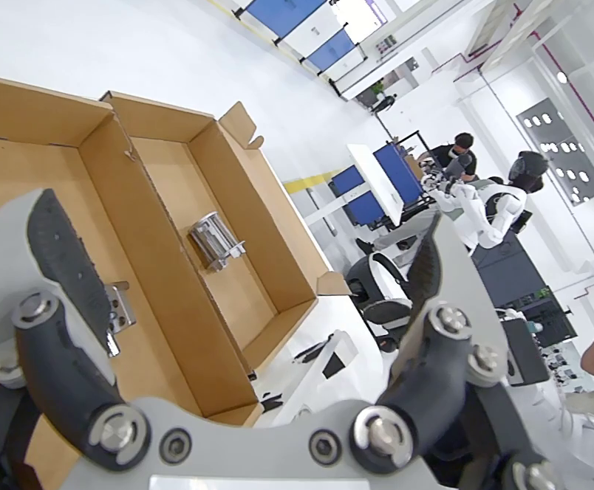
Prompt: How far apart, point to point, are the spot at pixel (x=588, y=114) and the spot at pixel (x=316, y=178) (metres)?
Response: 6.11 m

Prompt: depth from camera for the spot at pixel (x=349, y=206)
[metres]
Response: 3.60 m

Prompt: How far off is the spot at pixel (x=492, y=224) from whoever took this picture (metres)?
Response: 2.21 m

